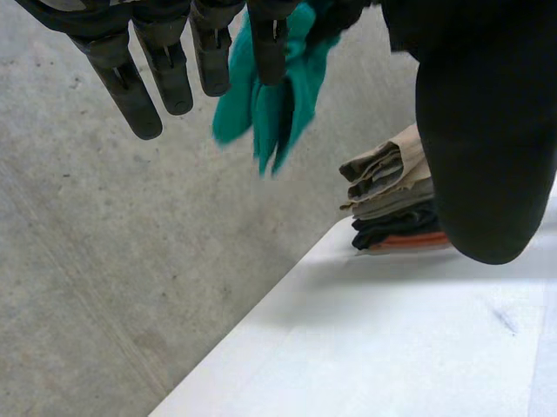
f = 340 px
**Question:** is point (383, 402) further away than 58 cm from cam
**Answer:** no

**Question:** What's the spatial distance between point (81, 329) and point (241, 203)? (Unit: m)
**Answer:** 0.406 m

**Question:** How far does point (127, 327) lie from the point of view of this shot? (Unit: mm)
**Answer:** 600 mm

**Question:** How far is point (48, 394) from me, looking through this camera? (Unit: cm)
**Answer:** 51.3 cm

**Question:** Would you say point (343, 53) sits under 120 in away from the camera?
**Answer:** yes

